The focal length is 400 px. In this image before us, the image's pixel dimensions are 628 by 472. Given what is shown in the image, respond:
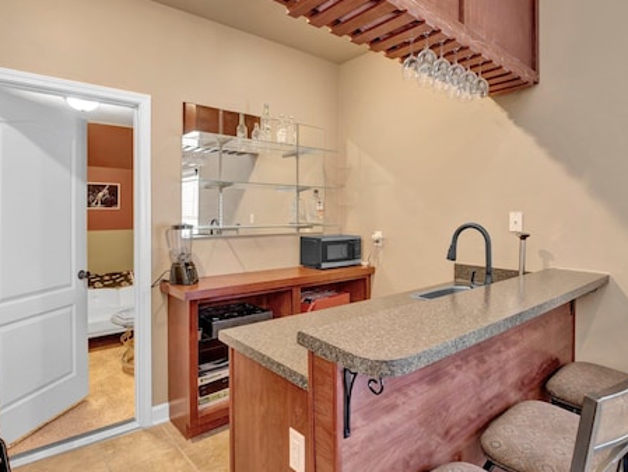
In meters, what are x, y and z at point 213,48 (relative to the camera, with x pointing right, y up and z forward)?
(-0.70, 1.33, 2.86)

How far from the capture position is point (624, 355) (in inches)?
73.4

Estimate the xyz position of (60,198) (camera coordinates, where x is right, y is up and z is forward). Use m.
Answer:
(-1.61, 0.25, 2.72)

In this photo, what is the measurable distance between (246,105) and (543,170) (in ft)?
6.86

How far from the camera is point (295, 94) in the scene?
3274 millimetres

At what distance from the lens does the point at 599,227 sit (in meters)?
1.91

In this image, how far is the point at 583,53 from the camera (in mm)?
1924

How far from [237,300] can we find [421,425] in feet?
6.52

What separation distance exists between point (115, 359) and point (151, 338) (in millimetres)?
1464

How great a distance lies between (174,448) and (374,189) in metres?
2.21

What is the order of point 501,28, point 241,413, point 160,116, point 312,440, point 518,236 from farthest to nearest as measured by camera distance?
1. point 160,116
2. point 518,236
3. point 501,28
4. point 241,413
5. point 312,440

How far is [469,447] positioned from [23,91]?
2.92m

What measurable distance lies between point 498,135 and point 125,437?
2.93 meters

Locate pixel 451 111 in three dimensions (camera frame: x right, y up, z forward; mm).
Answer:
(939, 849, 2606)

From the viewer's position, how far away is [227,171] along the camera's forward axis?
2.98 meters

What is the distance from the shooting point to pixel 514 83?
2.11m

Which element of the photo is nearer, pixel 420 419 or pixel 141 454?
pixel 420 419

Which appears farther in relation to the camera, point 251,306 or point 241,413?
point 251,306

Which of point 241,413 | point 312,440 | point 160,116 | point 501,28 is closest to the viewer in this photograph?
point 312,440

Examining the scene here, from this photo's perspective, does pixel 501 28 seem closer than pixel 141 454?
Yes

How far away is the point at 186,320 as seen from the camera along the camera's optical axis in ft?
8.05

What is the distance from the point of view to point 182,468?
224 cm

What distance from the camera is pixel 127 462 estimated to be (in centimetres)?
232
